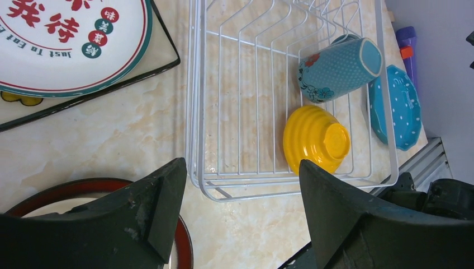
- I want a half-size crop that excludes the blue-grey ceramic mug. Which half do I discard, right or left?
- Right
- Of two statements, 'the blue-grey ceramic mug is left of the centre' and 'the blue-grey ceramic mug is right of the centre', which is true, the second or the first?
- The second
